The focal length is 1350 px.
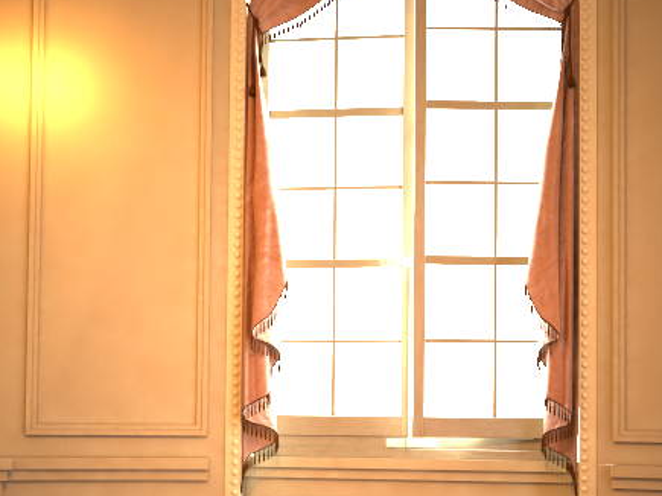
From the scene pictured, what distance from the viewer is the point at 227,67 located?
5418 millimetres

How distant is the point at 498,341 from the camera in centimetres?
533

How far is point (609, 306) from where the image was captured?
199 inches

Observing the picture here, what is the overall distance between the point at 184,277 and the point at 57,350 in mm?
570

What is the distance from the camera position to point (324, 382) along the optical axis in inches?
216

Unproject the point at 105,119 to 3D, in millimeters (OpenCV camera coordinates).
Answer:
(-883, -501, 5334)

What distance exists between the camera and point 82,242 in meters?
5.26

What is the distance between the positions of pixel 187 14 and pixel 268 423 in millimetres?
1653

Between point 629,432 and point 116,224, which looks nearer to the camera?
point 629,432

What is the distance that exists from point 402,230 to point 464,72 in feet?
2.22

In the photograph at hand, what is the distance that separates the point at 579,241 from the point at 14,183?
2173 millimetres

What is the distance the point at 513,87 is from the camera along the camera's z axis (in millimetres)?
5450

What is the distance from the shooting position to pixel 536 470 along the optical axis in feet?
17.2

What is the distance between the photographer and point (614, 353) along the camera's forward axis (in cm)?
500

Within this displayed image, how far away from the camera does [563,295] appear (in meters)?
5.06

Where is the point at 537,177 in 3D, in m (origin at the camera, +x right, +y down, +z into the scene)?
(0.82, -0.28, 5.41)

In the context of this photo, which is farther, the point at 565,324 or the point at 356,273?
the point at 356,273

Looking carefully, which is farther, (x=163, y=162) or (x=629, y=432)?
(x=163, y=162)

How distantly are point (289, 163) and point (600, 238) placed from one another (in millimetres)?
1332

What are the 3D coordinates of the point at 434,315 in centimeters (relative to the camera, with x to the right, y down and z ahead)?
(41, 27, 534)

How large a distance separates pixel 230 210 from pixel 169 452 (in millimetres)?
980
